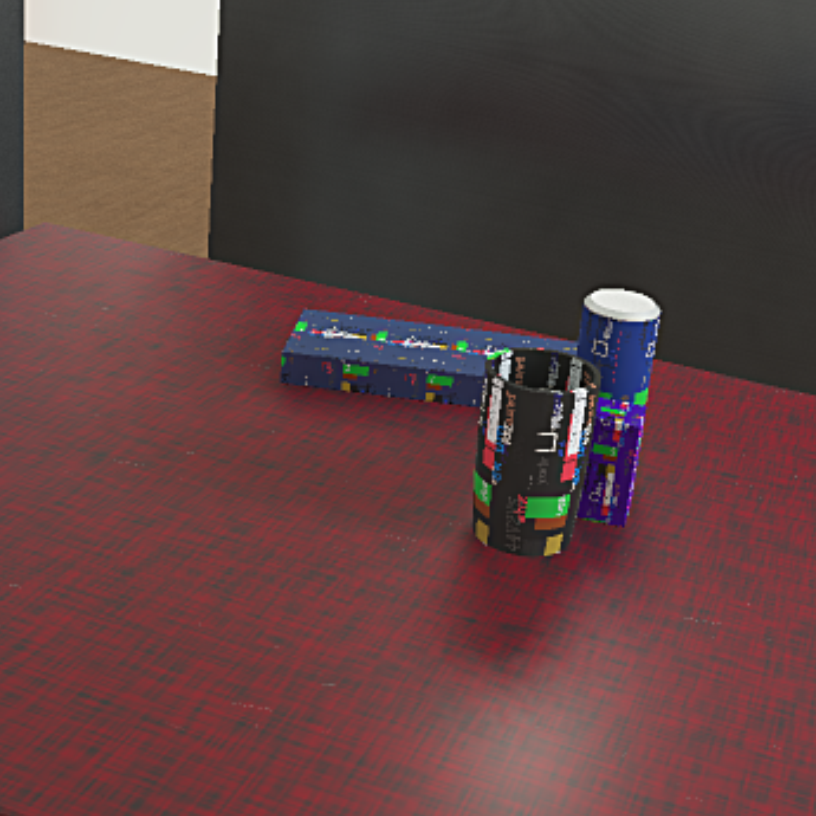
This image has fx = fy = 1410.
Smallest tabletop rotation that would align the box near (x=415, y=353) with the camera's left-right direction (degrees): 6
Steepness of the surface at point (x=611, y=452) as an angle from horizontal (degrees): 90
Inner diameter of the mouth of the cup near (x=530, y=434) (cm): 6.5
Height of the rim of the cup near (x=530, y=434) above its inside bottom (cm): 11.1
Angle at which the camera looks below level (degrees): 24
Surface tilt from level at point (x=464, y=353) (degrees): 0
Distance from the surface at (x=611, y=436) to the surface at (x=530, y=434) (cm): 8.4
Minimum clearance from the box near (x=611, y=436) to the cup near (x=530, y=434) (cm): 0.8
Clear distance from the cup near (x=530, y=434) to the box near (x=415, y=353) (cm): 15.1
